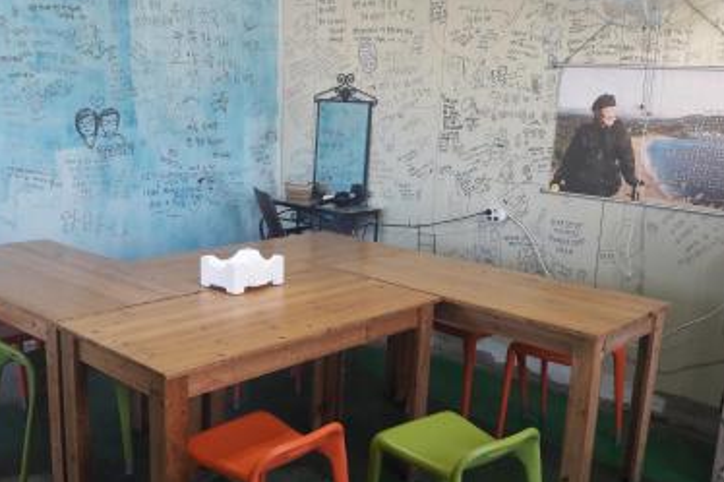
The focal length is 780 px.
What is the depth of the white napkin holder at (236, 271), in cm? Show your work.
Endpoints: (199, 278), (285, 264)
Physical span ≈ 31.4 cm
Span in the image = √((285 − 199)² + (278 − 264)²) = 87 px
Depth = focal length × physical span / span in the image = 780 × 31.4 / 87 = 281.5 cm
